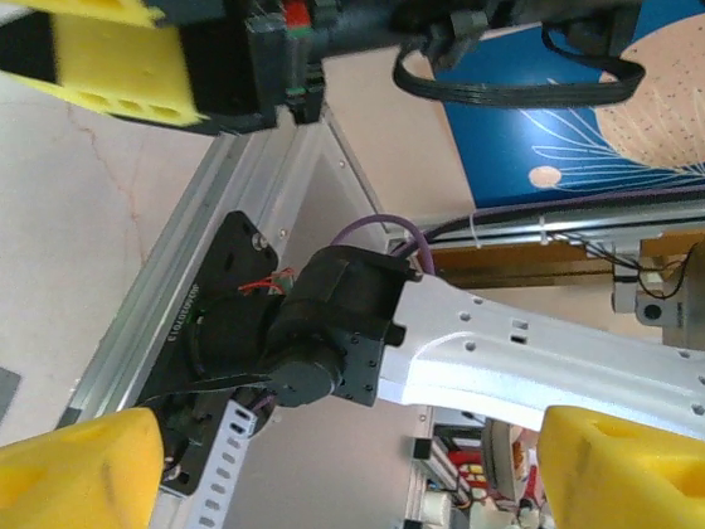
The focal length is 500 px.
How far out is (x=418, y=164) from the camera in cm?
59.9

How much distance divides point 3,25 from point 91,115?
0.140 m

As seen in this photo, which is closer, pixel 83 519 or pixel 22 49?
pixel 83 519

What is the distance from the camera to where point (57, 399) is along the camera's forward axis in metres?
0.253

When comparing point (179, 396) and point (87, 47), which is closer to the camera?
point (87, 47)

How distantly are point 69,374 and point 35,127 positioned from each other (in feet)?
0.428

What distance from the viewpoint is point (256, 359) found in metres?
0.303

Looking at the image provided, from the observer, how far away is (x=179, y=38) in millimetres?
148

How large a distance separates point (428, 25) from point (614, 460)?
119 millimetres

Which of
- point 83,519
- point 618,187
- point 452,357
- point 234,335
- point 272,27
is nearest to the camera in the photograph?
point 83,519

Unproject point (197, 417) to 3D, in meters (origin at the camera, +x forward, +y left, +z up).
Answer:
(0.328, 0.103, -0.101)

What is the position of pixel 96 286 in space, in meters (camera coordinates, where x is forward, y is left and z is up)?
(0.277, 0.146, -0.012)

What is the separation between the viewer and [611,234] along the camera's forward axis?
57.9 centimetres

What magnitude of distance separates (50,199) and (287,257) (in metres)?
0.229

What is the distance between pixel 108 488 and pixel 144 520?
0.017 meters

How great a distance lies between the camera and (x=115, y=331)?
11.31 inches

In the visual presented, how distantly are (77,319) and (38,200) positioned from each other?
6.6 cm

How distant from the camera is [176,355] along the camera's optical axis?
1.059 feet

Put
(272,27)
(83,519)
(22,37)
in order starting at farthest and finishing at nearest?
(22,37), (272,27), (83,519)

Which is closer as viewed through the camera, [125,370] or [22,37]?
[22,37]

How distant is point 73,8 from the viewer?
0.099 metres

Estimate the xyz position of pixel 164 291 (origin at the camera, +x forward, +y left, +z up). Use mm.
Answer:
(319, 123, -18)

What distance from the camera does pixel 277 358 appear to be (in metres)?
0.271
